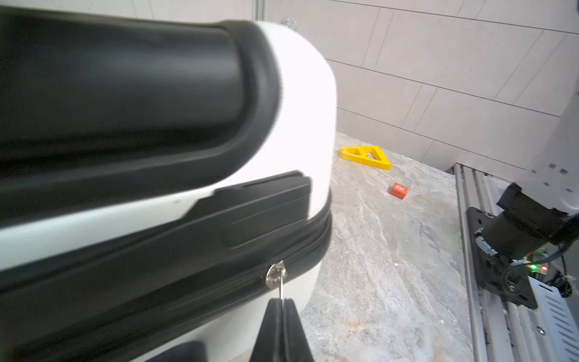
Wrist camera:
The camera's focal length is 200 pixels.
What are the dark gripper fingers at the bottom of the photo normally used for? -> They are used for grasping and holding objects.
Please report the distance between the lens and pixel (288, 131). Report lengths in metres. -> 0.086
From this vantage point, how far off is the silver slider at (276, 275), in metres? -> 0.119
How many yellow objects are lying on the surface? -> Just one.
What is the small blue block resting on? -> The small block is red, not blue; it's on a marbled surface.
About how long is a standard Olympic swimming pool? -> An Olympic swimming pool is 50 metres long.
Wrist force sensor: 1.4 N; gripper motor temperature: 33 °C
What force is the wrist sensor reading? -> The wrist force sensor reads 1.4 N.
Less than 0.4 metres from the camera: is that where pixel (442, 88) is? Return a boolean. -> False
